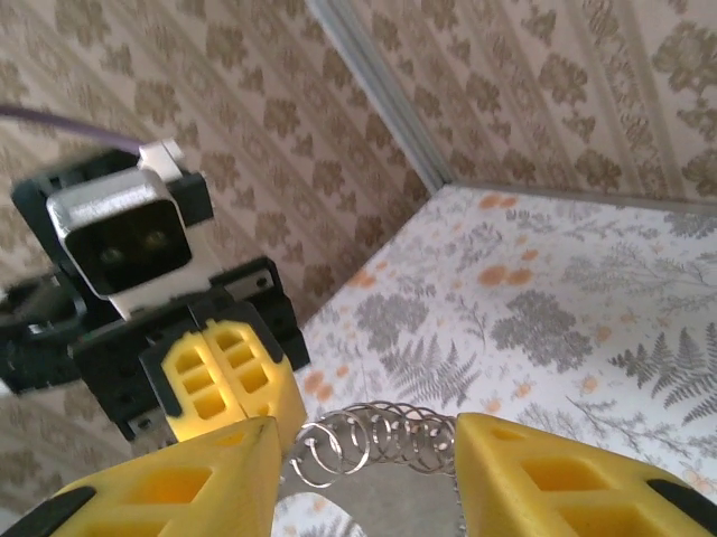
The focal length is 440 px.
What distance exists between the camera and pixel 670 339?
39.2 cm

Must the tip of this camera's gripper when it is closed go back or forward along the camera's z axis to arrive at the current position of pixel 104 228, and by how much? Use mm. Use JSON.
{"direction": "forward", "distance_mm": 67}

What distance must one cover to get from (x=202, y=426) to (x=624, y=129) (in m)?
0.550

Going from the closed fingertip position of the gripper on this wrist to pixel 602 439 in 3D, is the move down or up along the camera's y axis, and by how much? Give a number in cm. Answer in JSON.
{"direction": "down", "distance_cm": 10.9}

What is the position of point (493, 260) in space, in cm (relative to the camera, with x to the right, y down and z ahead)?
(18.6, -1.1, 61.6)

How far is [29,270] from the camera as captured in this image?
64.5 centimetres

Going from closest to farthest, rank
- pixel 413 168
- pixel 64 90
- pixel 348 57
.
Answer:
pixel 64 90
pixel 348 57
pixel 413 168

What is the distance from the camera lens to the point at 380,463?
0.547 feet

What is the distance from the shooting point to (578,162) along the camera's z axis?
1.971 feet

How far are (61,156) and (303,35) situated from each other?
1.391 feet

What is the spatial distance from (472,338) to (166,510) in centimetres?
50.6

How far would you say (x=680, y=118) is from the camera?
0.446 m

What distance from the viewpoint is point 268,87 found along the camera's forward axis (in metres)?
0.734

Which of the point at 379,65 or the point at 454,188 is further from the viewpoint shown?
the point at 454,188

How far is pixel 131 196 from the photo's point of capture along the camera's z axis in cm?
16.4

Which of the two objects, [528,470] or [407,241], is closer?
[528,470]

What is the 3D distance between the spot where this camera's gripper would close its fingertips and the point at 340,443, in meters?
0.080

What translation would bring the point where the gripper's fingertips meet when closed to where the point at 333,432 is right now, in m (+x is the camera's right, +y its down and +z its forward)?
(-0.012, 0.027, 0.074)

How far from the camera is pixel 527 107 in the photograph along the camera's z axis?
0.598 m

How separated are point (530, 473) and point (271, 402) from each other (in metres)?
0.118

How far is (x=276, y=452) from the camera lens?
3.58 inches

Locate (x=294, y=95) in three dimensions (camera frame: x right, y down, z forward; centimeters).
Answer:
(-11.7, -29.9, 75.5)

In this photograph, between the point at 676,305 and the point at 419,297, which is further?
the point at 419,297

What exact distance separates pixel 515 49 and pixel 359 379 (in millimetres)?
473

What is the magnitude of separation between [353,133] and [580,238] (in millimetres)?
452

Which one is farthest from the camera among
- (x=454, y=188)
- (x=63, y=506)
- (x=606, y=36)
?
(x=454, y=188)

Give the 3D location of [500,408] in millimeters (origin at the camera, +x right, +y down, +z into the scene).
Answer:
(141, 143, 444)
